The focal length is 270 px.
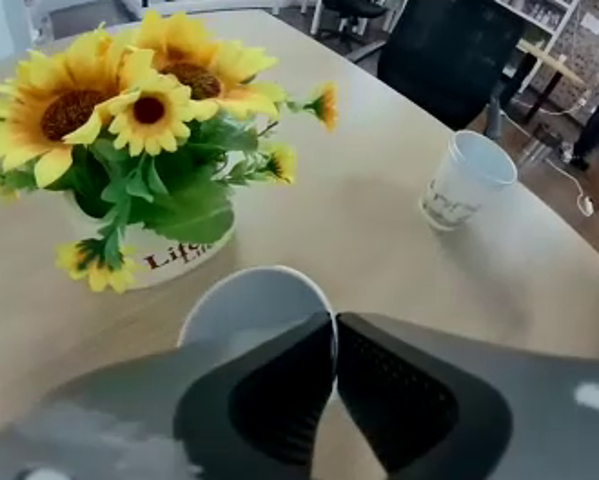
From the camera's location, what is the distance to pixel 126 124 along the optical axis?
3.48 inches

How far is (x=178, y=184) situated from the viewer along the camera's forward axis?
135 millimetres

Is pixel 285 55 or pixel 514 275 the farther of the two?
pixel 285 55

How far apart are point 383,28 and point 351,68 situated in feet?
12.203

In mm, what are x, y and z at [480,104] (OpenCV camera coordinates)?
(716, -506, 858)

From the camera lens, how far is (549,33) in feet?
6.993

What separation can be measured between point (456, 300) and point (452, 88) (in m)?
1.013

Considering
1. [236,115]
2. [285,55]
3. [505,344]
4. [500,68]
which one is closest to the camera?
[236,115]

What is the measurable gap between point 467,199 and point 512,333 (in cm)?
14.2

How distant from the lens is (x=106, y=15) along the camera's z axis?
2168mm

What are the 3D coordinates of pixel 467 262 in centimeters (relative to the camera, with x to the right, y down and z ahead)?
(17.5, 3.0, 26.5)

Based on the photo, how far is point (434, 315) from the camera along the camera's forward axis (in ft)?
0.758

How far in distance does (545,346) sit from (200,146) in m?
0.352

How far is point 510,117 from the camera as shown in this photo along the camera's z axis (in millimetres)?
2232

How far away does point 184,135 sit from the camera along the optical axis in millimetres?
102

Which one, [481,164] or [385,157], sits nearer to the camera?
[481,164]

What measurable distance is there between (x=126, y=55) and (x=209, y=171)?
0.233ft

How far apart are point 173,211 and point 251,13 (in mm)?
712

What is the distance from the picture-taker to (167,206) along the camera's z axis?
131mm

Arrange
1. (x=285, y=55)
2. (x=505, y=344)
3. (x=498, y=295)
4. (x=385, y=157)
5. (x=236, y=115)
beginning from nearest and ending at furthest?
(x=236, y=115) → (x=505, y=344) → (x=498, y=295) → (x=385, y=157) → (x=285, y=55)

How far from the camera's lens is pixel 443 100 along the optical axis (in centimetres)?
93.3

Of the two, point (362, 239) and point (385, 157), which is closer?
point (362, 239)

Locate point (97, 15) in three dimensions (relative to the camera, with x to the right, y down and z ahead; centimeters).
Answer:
(-248.5, -244.1, 215.1)
